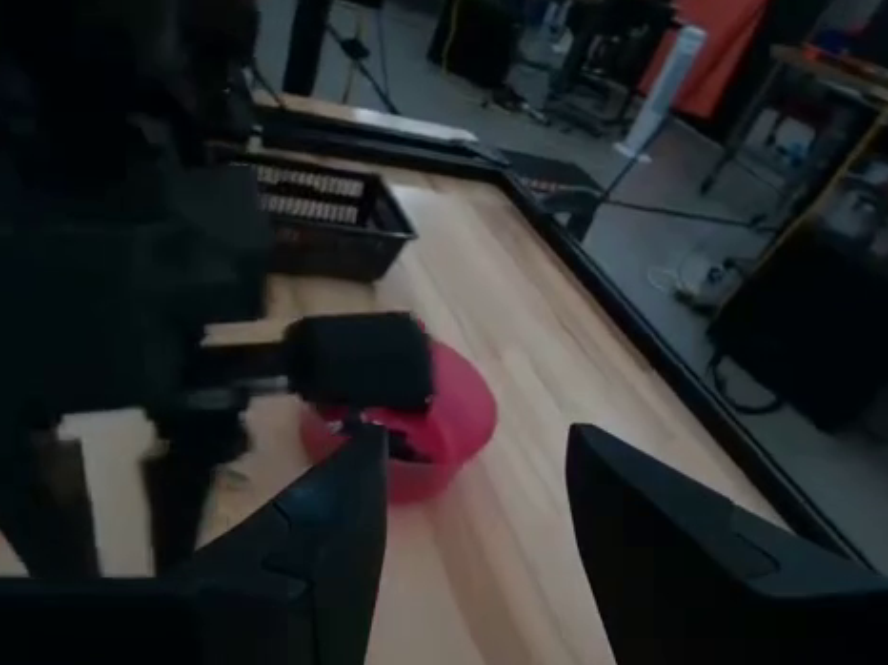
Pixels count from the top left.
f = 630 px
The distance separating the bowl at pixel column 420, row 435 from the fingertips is 0.291 m.
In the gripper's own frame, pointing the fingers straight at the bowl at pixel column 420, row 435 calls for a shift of 0.009 m to the left and 0.139 m down.
